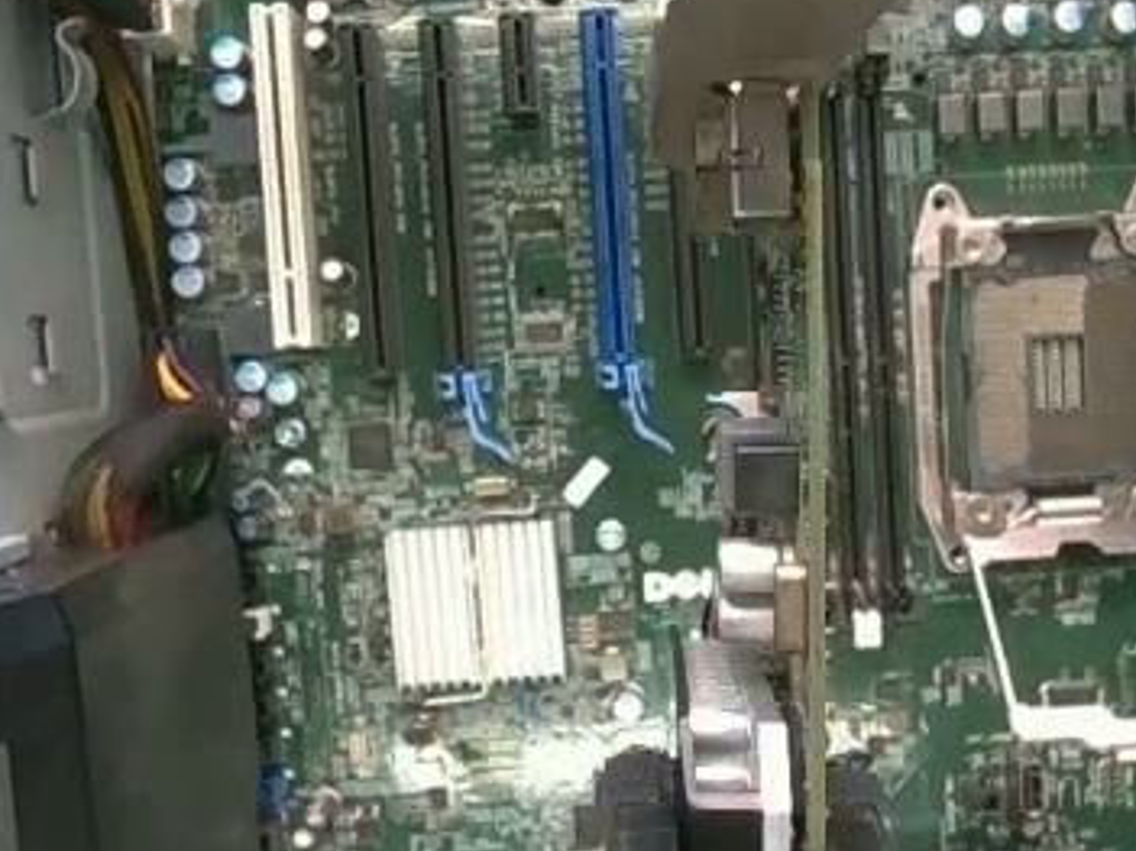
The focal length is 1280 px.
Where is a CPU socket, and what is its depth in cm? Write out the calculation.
Pixel: (1046, 318)
Edge pixels: (1048, 219), (1063, 546)
Apparent span = sqrt((1063 - 1048)^2 + (546 - 219)^2) = 327 px
True span: about 8.6 cm
Distance from the camera = focal length * true span / apparent span = 1280 * 8.6 / 327 = 33.7 cm
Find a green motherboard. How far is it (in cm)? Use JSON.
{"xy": [1098, 53], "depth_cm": 33.5}
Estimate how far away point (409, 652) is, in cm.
33.0
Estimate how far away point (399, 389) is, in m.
0.33
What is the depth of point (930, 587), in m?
0.34
